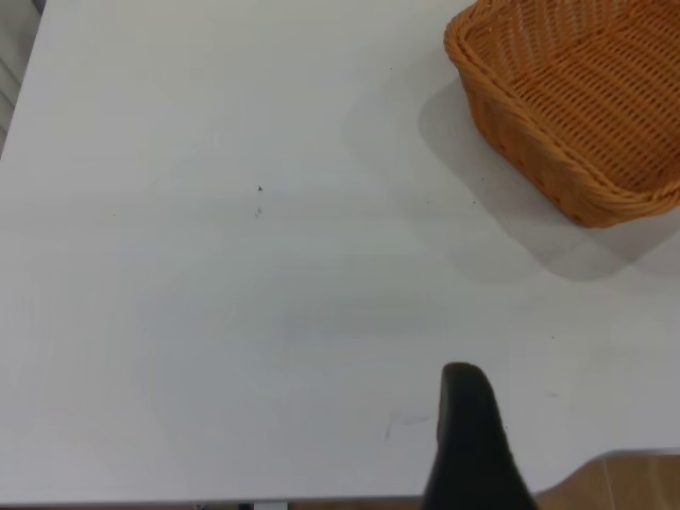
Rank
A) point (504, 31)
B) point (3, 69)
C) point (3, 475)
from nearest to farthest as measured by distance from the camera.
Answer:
1. point (3, 475)
2. point (504, 31)
3. point (3, 69)

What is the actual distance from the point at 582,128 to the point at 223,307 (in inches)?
12.07

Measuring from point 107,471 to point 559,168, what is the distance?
34.5cm

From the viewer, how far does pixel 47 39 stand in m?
0.591

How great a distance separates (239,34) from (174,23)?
0.061 meters

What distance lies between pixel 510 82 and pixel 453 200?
109 mm

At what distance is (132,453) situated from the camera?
42.3cm

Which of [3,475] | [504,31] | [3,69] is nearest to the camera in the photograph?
[3,475]

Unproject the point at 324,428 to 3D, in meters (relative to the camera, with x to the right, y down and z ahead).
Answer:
(-0.015, 0.108, 0.424)

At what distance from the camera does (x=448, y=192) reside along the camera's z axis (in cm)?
50.3

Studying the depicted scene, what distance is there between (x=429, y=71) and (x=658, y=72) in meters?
0.182

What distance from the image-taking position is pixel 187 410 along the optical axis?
433mm

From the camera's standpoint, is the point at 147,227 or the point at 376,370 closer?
the point at 376,370

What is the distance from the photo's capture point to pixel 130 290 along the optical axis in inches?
18.71

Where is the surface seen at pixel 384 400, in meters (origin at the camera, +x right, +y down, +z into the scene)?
(0.024, 0.091, 0.431)

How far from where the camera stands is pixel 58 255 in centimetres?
49.0

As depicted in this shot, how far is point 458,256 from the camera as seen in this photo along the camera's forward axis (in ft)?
1.566

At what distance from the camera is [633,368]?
435 mm

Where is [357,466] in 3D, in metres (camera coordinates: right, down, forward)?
(0.006, 0.129, 0.413)

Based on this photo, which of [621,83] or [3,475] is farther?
[621,83]

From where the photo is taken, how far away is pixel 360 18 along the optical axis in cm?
59.0

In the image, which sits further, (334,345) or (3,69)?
(3,69)

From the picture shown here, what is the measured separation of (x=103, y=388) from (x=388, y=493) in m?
0.202
